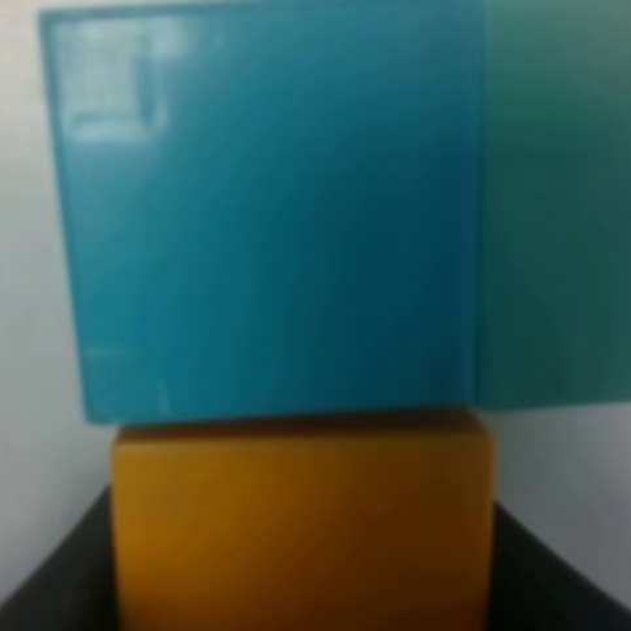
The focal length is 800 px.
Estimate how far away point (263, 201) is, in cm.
8.4
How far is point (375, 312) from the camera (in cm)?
8.7
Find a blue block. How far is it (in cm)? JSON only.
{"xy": [267, 163], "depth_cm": 8.3}
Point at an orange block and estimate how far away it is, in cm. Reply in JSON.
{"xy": [346, 522], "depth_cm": 9.1}
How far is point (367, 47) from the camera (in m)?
0.081
